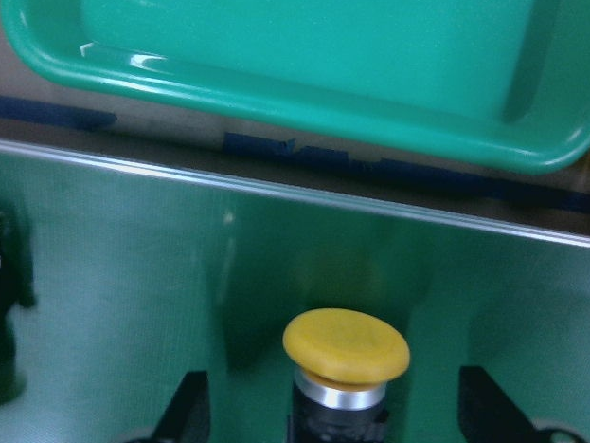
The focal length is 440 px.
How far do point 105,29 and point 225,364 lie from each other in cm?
15.2

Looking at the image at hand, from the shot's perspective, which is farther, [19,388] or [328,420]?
[19,388]

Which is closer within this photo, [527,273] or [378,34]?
[527,273]

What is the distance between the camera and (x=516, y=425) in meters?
0.111

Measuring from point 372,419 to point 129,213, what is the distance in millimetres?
102

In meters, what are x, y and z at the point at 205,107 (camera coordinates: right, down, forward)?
(-0.037, -0.046, 0.179)

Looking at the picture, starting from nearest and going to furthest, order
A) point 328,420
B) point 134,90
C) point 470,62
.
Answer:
point 328,420
point 134,90
point 470,62

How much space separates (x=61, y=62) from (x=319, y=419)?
0.540ft

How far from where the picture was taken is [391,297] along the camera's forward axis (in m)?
0.154

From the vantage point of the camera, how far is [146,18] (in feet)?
0.632

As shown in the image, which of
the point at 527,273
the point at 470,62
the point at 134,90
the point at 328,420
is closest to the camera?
the point at 328,420

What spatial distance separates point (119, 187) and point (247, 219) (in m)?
0.043

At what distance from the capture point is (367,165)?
20.9cm

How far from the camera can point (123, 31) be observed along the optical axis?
0.194 metres

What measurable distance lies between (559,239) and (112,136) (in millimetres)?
191

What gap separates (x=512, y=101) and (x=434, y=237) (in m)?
0.097

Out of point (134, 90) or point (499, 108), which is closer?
point (134, 90)

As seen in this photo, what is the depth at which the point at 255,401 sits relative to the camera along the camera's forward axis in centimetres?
16.3

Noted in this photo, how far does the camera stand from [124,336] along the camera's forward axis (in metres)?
0.157

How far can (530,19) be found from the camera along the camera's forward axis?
194 millimetres

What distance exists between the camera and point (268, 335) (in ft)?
0.516

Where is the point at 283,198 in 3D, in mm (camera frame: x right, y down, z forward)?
(-4, -8, 145)

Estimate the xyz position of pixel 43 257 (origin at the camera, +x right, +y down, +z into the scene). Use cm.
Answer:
(-8.5, 1.2, 14.9)
